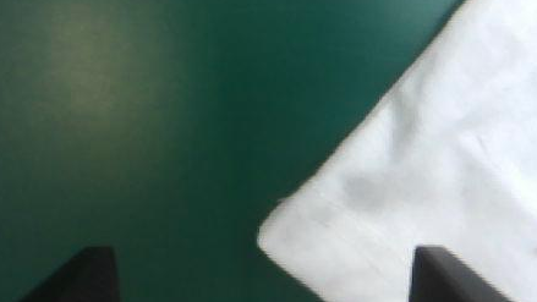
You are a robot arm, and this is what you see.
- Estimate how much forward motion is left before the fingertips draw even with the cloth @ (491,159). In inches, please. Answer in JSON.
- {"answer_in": 1.7}
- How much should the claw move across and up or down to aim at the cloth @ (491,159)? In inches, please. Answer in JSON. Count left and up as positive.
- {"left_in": -2.3, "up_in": 0.4}
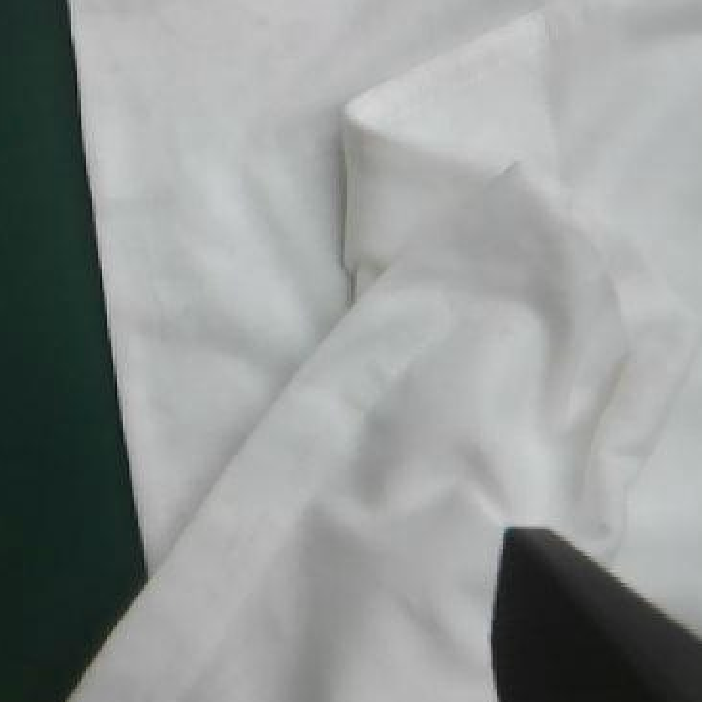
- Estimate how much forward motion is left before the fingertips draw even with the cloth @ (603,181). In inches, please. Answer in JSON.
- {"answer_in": 5.8}
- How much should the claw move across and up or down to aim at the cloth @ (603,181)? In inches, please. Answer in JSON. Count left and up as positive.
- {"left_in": -3.8, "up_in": 0.9}
